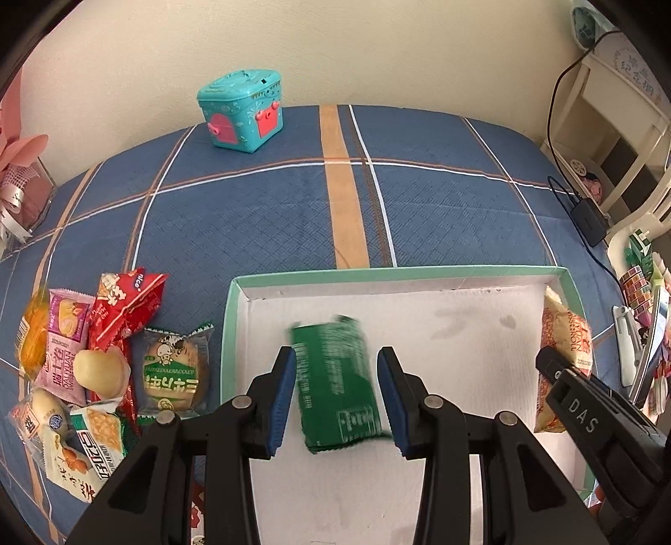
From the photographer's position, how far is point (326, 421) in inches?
4.79

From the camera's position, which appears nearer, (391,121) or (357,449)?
(357,449)

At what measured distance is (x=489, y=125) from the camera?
0.337 meters

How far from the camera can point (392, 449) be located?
0.459ft

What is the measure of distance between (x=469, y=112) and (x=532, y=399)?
46.4 centimetres

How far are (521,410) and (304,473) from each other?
170mm

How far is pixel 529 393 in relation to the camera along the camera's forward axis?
15.3 centimetres

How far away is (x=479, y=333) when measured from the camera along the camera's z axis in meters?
0.175

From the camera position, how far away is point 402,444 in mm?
67

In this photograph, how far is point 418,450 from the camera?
0.062 m

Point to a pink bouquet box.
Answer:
(21,193)

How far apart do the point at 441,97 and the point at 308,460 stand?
0.515 meters

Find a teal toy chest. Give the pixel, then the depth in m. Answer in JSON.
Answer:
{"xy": [241, 111], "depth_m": 0.207}

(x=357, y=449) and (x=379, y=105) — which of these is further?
(x=379, y=105)

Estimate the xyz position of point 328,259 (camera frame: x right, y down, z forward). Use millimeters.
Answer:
(-4, -22, 197)

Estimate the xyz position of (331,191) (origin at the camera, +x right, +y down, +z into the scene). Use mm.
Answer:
(-3, -88, 225)

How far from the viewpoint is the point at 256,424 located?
69 mm

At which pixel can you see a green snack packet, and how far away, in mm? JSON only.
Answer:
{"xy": [338, 384], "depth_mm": 131}

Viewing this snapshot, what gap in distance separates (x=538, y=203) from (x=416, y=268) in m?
0.255

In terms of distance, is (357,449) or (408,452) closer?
(408,452)
